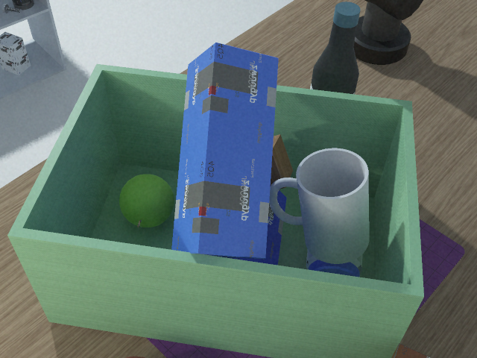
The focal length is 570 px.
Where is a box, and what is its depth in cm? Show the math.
Pixel: (226, 154)
Endpoints: (218, 256), (236, 47)
Size in pixels = sqrt((236 - 218)**2 + (256 - 47)**2) = 210 px
Real size ~ 19.6 cm
Distance = focal length * real size / size in pixels = 570 * 19.6 / 210 = 53.2 cm
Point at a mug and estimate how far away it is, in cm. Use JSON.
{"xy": [330, 216], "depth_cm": 58.1}
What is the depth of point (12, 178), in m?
1.756
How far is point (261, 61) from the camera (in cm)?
55.5
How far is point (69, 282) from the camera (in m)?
0.581
